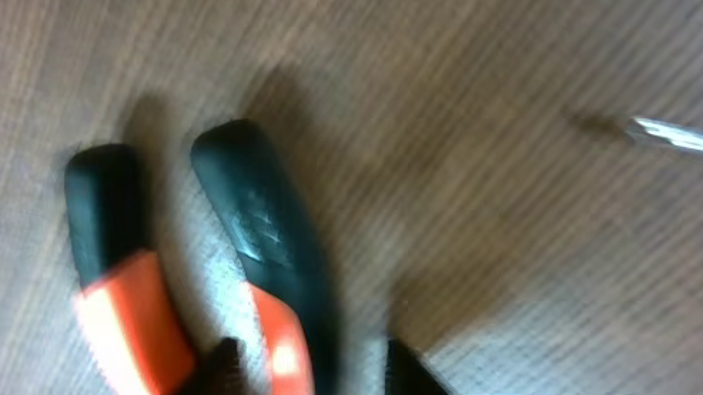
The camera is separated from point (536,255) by 3.4 inches.
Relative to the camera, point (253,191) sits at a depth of 3.1 inches.
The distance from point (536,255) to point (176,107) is 2.9 inches.
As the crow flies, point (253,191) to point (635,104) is 2.5 inches.
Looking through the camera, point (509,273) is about 3.5 inches away.
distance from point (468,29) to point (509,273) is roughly 1.7 inches
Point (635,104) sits 2.9 inches from the camera.
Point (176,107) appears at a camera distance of 3.6 inches.
